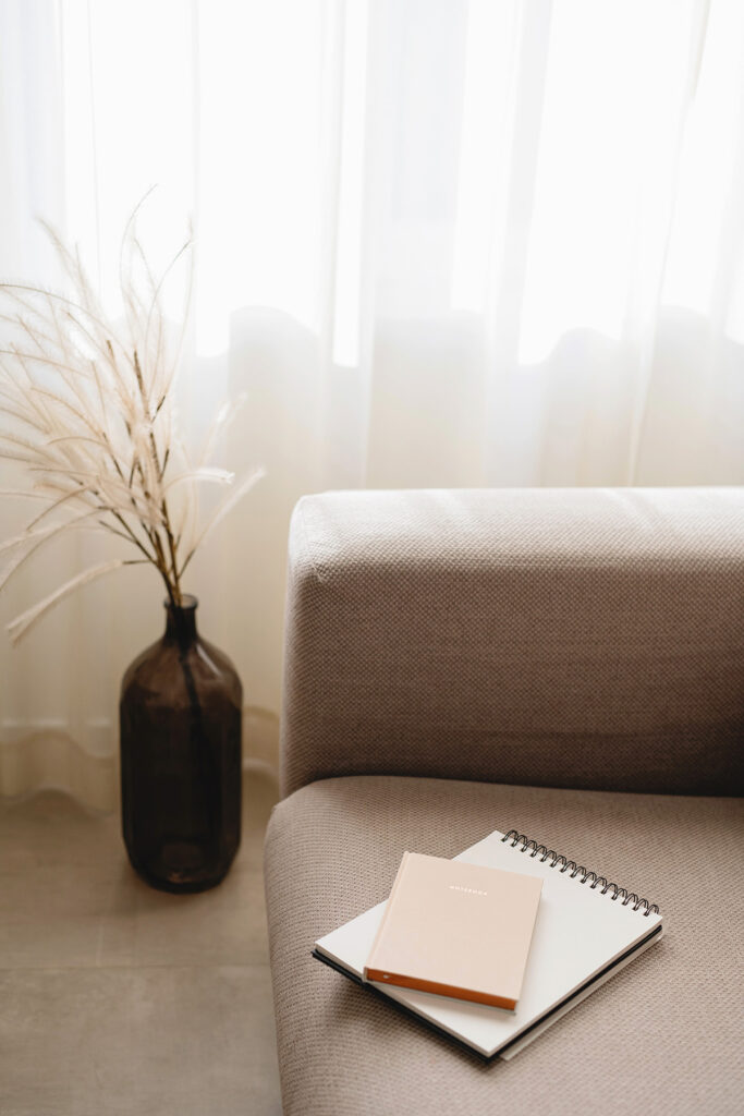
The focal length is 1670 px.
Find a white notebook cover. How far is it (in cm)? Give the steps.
Pixel: (550, 968)
Opposite edges: (322, 958), (660, 924)
Span in the image = sqrt((660 - 322)^2 + (958 - 924)^2) = 340 px
True span: about 33.4 cm
Depth = focal length * true span / span in the image = 1670 * 33.4 / 340 = 164.1 cm
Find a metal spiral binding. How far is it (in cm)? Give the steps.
Pixel: (577, 872)
Opposite edges: (504, 834), (657, 913)
Span in the image = sqrt((657 - 504)^2 + (913 - 834)^2) = 172 px
True span: about 18.4 cm
Depth = focal length * true span / span in the image = 1670 * 18.4 / 172 = 178.7 cm
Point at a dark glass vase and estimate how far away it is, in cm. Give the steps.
Pixel: (182, 757)
Opposite edges: (182, 889), (184, 597)
Span in the image = sqrt((184 - 182)^2 + (889 - 597)^2) = 292 px
True span: about 41.6 cm
Depth = focal length * true span / span in the image = 1670 * 41.6 / 292 = 237.9 cm
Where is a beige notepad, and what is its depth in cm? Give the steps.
Pixel: (455, 931)
Opposite edges: (377, 933), (533, 926)
Span in the image = sqrt((533 - 377)^2 + (933 - 926)^2) = 156 px
True span: about 15.3 cm
Depth = focal length * true span / span in the image = 1670 * 15.3 / 156 = 163.8 cm
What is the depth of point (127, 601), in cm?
252.7
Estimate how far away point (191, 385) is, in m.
2.402
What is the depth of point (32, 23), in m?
2.188
